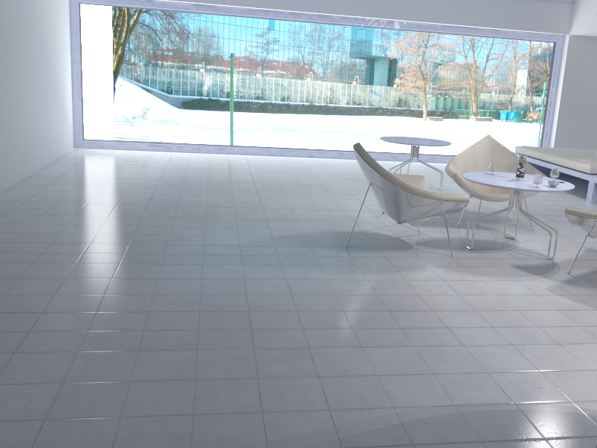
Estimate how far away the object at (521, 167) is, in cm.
497.4
